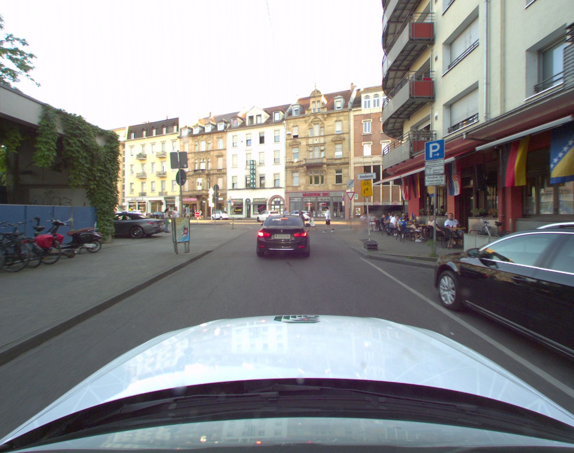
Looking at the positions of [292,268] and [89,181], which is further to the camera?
[89,181]

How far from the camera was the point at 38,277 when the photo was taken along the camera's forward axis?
20.7 ft

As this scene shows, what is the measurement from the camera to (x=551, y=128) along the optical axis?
7174 millimetres

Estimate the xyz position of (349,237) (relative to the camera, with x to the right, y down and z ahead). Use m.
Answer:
(3.71, 0.59, 16.40)

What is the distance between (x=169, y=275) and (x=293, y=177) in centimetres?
3987

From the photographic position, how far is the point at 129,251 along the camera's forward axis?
10.2 m

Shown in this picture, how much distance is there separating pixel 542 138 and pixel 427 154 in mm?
3020

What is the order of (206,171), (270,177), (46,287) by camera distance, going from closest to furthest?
1. (46,287)
2. (270,177)
3. (206,171)

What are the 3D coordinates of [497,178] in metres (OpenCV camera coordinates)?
(7.36, -1.67, 9.40)

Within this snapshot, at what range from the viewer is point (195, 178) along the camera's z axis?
52.3 metres

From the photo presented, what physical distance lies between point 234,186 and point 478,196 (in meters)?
45.1

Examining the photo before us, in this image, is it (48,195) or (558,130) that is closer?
(558,130)

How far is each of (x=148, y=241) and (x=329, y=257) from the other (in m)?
9.86

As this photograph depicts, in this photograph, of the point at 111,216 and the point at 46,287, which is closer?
the point at 46,287

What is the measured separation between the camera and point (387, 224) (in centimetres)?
1611

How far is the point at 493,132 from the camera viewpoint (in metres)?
8.55

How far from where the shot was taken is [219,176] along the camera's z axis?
51.1 metres

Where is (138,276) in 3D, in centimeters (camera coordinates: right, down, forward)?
(-334, 110, 640)

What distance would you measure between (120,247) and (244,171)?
3892cm

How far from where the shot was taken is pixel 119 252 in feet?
32.7

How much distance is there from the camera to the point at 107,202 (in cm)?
1235

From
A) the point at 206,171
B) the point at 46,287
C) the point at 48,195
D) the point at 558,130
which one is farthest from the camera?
the point at 206,171

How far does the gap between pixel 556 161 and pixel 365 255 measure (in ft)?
19.0
